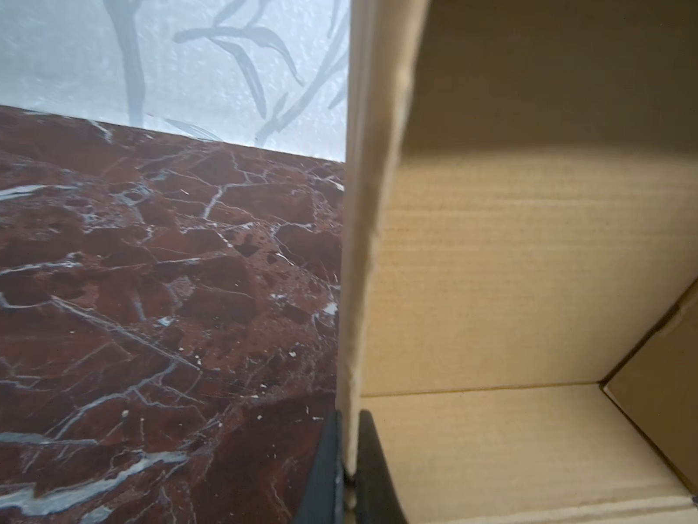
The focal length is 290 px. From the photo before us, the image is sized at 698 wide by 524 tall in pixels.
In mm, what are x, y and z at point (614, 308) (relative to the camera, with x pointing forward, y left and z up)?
(128, -118, -19)

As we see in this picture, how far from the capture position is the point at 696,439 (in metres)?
0.118

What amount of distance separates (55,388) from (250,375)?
0.452 feet

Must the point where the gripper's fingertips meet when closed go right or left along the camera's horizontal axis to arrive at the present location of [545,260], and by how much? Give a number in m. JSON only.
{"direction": "right", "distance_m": 0.079}

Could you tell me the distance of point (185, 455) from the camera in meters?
0.221

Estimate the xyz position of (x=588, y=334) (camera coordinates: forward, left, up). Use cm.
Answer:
(13.6, -11.2, -3.1)

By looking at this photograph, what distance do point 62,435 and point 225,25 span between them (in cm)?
53.2

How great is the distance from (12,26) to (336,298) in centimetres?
53.6

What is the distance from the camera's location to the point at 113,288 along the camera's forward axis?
28.7cm

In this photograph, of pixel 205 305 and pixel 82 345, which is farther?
pixel 205 305

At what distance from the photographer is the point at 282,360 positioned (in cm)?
29.8

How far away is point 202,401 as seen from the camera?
24.9cm

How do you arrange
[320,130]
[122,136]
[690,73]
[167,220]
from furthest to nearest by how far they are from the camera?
[320,130] → [122,136] → [167,220] → [690,73]

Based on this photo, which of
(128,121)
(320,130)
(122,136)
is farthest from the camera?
(320,130)

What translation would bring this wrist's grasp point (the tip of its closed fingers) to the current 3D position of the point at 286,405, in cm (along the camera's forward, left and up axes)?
(17.7, 5.8, -7.2)

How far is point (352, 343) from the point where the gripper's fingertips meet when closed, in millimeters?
44

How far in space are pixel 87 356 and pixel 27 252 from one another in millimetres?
128

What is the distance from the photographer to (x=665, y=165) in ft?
0.321

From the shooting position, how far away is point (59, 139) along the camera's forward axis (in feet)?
1.306

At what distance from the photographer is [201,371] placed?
0.869ft

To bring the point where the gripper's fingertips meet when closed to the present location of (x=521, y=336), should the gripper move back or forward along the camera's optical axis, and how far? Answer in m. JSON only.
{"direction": "forward", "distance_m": 0.043}

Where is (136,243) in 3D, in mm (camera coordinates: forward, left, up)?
(331, 236, 19)

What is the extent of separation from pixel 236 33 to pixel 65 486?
0.562 meters

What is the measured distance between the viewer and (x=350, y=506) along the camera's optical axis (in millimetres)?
74

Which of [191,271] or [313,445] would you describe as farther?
[191,271]

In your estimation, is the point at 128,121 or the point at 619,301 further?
the point at 128,121

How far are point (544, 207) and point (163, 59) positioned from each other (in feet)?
1.915
